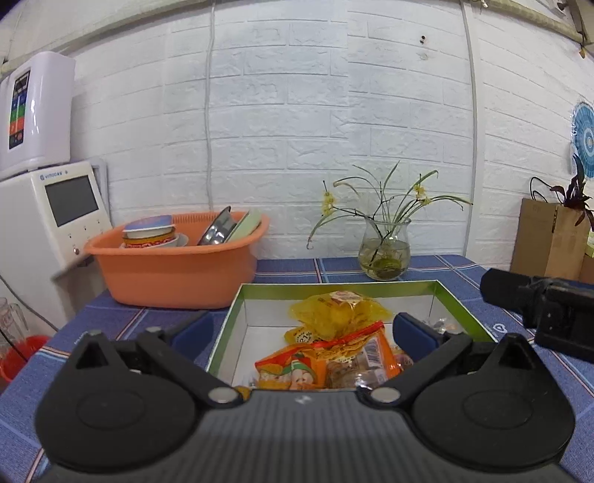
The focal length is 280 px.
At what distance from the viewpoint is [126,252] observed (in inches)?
13.37

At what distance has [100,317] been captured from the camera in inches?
14.30

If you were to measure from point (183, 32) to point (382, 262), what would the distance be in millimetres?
704

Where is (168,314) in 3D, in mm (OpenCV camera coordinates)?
(-221, 108, 396)

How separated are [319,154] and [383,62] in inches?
10.86

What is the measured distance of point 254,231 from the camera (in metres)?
0.427

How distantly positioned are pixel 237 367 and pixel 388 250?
35.8 cm

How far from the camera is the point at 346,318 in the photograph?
275mm

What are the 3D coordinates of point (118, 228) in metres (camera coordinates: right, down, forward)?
(-0.376, -0.037, 0.461)

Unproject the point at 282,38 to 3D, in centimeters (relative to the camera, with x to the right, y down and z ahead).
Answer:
(-5.3, -47.0, 49.3)

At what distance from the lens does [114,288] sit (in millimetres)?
387

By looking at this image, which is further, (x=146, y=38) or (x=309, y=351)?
(x=146, y=38)

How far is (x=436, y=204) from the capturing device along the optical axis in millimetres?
632

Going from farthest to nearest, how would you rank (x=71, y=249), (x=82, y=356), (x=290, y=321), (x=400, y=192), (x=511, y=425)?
(x=400, y=192) > (x=71, y=249) > (x=290, y=321) > (x=82, y=356) > (x=511, y=425)

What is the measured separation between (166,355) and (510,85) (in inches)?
36.54

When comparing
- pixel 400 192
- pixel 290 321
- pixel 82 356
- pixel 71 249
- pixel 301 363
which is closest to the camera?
pixel 82 356

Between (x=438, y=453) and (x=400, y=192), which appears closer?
(x=438, y=453)

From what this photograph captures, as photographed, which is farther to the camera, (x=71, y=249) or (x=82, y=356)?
(x=71, y=249)

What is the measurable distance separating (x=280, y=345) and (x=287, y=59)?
0.570 metres

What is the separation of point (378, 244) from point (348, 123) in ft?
0.905

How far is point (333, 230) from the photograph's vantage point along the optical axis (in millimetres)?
639

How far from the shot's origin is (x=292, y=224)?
0.629 metres

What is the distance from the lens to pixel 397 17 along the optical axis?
0.479 metres
